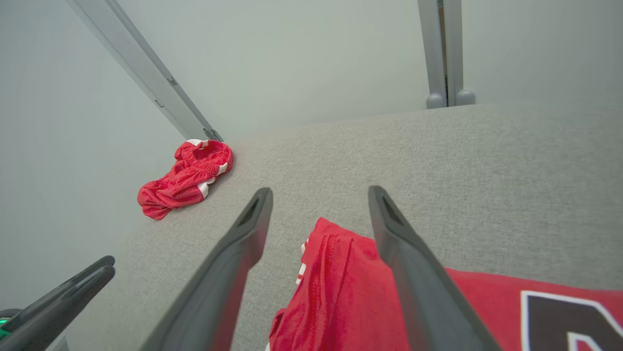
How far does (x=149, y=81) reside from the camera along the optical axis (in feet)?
3.150

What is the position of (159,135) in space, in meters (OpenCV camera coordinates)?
(-0.645, -0.170, 1.017)

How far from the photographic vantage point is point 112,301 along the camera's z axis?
0.340m

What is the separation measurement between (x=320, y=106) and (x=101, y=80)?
2.603 feet

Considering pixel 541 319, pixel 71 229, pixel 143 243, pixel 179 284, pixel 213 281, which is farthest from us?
pixel 71 229

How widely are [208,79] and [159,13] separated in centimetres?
24.8

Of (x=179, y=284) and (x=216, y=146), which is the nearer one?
(x=179, y=284)

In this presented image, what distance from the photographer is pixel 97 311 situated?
1.121 feet

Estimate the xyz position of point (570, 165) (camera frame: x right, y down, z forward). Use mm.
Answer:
(223, -8, 197)

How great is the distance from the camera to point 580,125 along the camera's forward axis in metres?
0.225

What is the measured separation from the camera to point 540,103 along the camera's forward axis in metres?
0.274

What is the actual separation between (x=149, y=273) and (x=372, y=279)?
33.6cm

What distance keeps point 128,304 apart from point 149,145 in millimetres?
848

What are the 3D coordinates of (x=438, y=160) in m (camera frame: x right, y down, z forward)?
(0.139, -0.016, 0.260)

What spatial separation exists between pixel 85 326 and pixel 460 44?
0.841 m

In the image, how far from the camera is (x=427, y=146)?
0.936 feet

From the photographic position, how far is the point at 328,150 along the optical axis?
36.3 centimetres

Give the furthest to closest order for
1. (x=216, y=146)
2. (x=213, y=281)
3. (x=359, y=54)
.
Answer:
(x=359, y=54)
(x=216, y=146)
(x=213, y=281)

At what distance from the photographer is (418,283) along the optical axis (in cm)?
6.5

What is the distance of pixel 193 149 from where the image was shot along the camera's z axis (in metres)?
0.503

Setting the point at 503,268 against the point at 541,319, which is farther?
the point at 503,268

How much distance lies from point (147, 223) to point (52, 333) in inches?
13.69

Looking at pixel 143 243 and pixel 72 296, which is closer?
pixel 72 296
